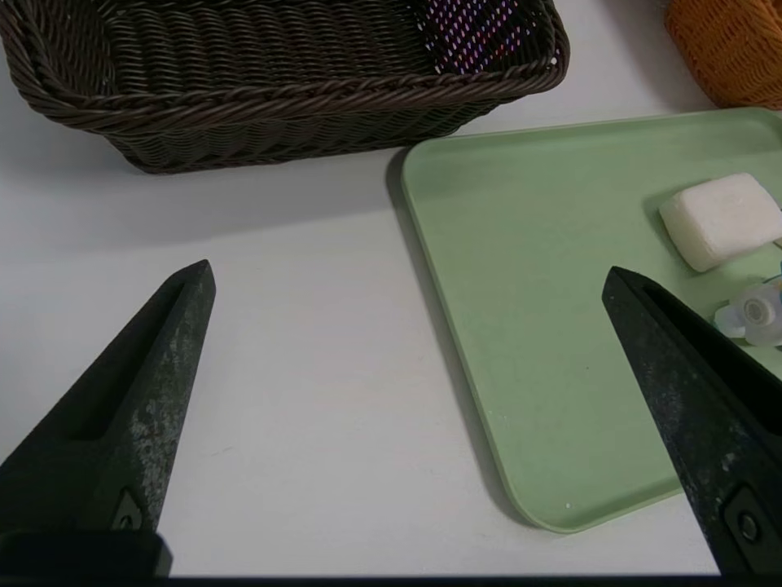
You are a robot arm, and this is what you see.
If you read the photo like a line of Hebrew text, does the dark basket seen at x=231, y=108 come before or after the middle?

After.

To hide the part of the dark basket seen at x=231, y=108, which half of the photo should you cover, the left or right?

Left.

